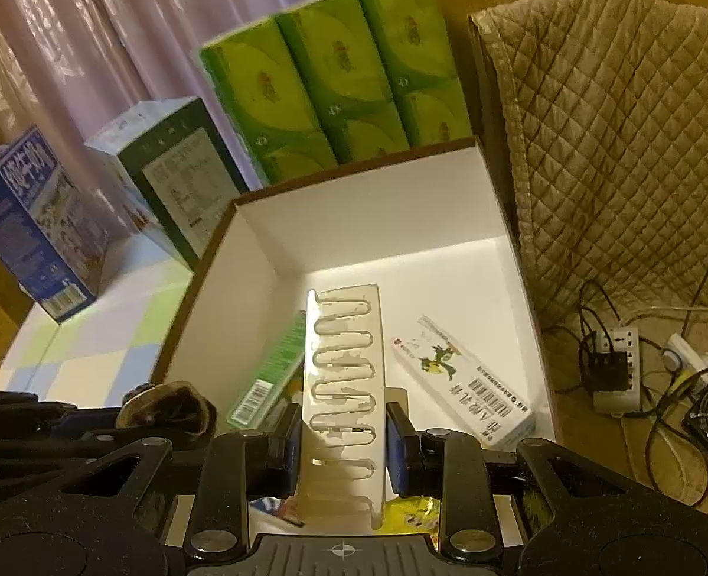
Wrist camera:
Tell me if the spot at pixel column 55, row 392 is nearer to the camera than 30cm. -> No.
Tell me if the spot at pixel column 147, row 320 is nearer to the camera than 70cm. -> Yes.
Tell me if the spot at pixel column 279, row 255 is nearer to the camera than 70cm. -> Yes.
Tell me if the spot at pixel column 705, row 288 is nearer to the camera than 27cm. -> No.
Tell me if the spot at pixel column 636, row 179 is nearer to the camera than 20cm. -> No.
